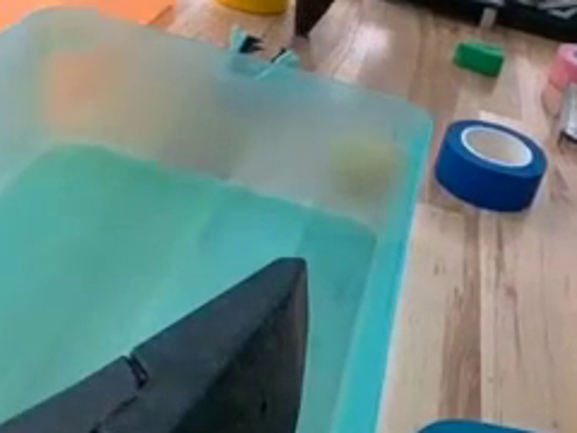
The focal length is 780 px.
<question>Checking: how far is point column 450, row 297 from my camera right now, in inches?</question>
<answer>Point column 450, row 297 sits about 13 in away.</answer>
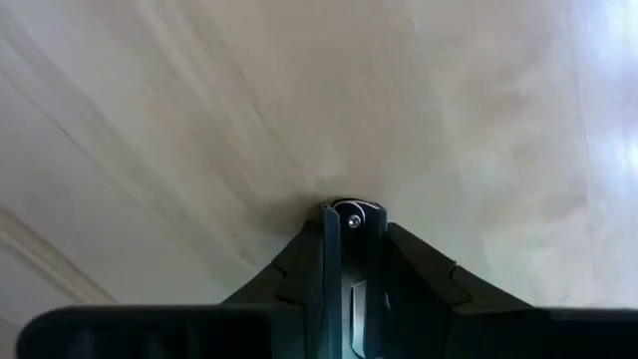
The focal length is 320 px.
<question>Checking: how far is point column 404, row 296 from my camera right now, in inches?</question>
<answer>Point column 404, row 296 sits about 3 in away.</answer>
